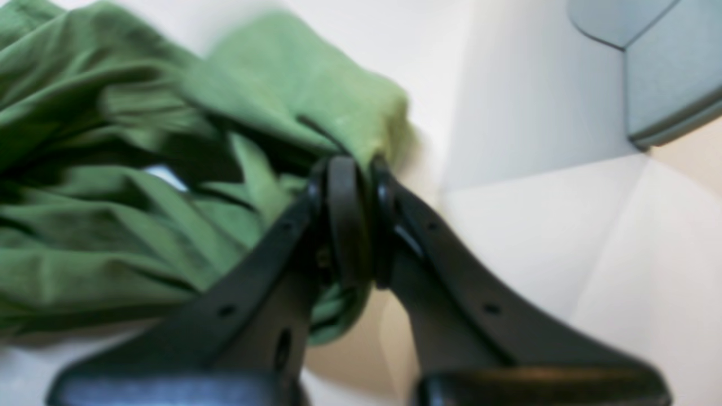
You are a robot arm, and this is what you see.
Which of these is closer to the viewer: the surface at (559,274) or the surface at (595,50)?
the surface at (559,274)
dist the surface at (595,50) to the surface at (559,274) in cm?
22 centimetres
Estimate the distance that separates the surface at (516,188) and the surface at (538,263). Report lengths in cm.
6 centimetres
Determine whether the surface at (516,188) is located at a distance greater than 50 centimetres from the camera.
no
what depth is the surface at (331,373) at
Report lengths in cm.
18 centimetres
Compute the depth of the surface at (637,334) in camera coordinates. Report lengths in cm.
22 centimetres
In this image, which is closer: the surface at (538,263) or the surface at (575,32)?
the surface at (538,263)
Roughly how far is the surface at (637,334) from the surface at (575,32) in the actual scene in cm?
26 centimetres
